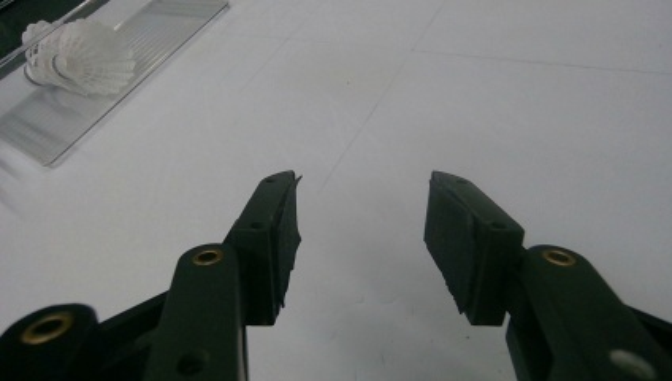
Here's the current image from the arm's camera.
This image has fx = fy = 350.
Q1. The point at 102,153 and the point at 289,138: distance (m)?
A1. 0.17 meters

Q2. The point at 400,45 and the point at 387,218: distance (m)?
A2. 0.15 meters

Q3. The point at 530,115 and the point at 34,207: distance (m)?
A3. 0.35 meters

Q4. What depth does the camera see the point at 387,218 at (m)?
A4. 0.18 meters

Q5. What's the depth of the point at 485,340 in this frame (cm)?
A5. 14 centimeters

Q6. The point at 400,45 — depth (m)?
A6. 0.26 meters

